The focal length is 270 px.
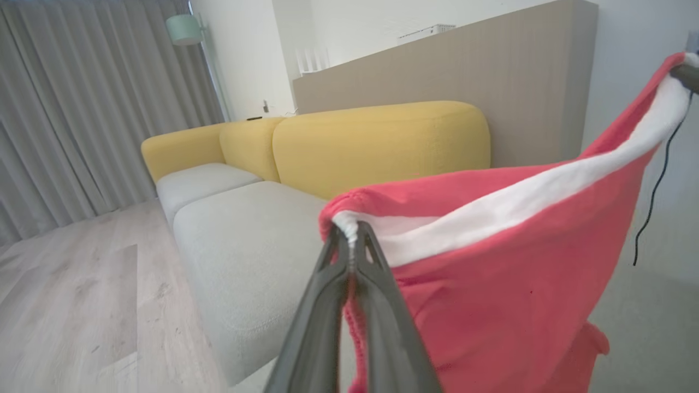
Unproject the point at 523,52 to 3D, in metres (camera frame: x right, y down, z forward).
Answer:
(0.481, -0.433, 0.717)

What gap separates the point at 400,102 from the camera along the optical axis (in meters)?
1.10

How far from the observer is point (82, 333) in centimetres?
105.3

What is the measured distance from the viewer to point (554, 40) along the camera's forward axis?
0.66 meters

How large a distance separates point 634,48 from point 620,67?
0.172 ft

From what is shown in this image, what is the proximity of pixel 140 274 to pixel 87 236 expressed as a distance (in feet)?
4.05

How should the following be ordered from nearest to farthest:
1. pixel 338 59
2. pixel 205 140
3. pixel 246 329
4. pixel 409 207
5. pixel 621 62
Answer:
1. pixel 409 207
2. pixel 246 329
3. pixel 621 62
4. pixel 338 59
5. pixel 205 140

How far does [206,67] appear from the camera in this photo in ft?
9.83

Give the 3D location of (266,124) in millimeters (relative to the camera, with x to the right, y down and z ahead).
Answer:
(-500, -513, 1609)

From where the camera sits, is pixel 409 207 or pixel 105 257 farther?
pixel 105 257

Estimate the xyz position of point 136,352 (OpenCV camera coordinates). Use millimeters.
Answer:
(-767, 521, 926)

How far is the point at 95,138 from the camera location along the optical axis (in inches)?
99.24

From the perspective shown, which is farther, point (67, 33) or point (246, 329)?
point (67, 33)

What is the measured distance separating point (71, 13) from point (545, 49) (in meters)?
3.67

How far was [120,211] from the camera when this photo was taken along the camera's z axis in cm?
263.3

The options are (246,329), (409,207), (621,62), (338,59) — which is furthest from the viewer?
(338,59)

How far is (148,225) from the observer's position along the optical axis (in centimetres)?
214.5

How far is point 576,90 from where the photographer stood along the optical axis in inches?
28.06

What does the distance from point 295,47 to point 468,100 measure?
1.28m

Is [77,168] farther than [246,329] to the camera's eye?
Yes

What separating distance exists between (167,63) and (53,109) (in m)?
1.11

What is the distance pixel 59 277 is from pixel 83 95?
6.224ft

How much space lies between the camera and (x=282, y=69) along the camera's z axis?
67.92 inches
